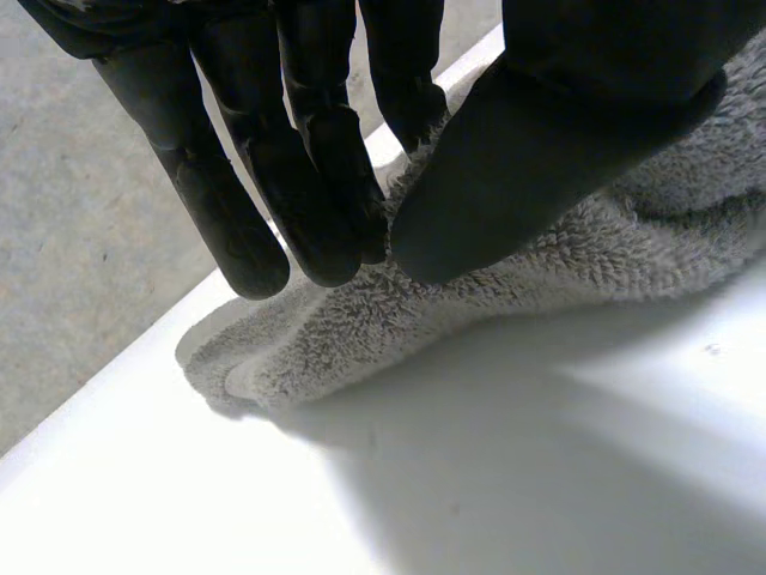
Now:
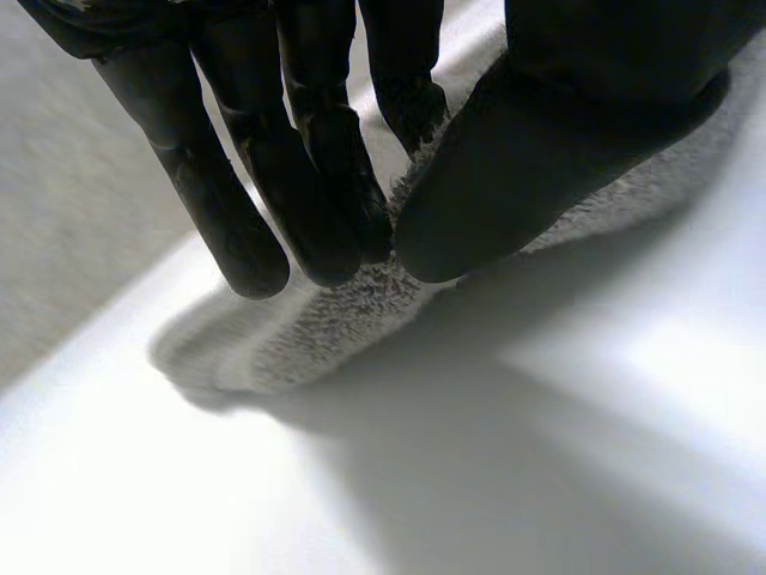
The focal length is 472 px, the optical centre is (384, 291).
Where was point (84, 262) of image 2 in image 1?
[122, 287]
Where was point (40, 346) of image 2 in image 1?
[78, 375]
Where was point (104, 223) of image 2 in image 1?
[142, 246]
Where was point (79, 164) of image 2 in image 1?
[118, 187]
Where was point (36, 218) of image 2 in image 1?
[75, 243]
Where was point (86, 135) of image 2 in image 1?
[125, 158]
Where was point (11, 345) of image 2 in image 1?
[50, 374]
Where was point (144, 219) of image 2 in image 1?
[182, 241]
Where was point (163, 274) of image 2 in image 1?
[201, 298]
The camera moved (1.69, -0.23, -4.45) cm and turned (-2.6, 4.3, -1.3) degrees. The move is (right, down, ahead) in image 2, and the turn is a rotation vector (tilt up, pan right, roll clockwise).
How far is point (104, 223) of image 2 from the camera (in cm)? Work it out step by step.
In image 1: (142, 246)
Lens distortion: small
Corrected for the turn = (142, 246) rotated by (2.6, -4.3, 1.3) degrees = (95, 216)
Parallax in x = 95 − 104 = -9 px, too small to triangulate
Depth ≈ 61.2 cm
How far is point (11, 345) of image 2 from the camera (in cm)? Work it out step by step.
In image 1: (50, 374)
Lens distortion: small
Corrected for the turn = (50, 374) rotated by (2.6, -4.3, 1.3) degrees = (-5, 348)
Parallax in x = -5 − 11 = -16 px
Pixels from centre = -5 − 384 = -389 px
Depth = (focal length × move right − pixels from centre × move ahead) / parallax = (472 × 1.69 − (-389) × (-4.45)) / (-16) = (797.68 − 1731.05) / (-16) = -933.37 / (-16) = 58.3 cm
